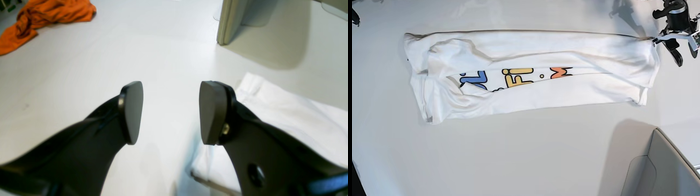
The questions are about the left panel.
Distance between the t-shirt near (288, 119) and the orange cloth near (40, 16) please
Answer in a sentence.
A straight line from the t-shirt near (288, 119) to the orange cloth near (40, 16) would be 28.4 in long.
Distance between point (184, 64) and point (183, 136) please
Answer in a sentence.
A straight line from point (184, 64) to point (183, 136) would be 6.7 in long.
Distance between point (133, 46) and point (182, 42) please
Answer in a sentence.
A straight line from point (133, 46) to point (182, 42) would be 5.4 in long.
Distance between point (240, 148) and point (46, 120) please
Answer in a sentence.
A straight line from point (240, 148) to point (46, 120) would be 14.3 in long.
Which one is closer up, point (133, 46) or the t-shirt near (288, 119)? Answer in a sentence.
When point (133, 46) and the t-shirt near (288, 119) are compared by distance to the camera, the closer is the t-shirt near (288, 119).
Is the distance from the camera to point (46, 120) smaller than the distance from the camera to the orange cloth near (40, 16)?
Yes
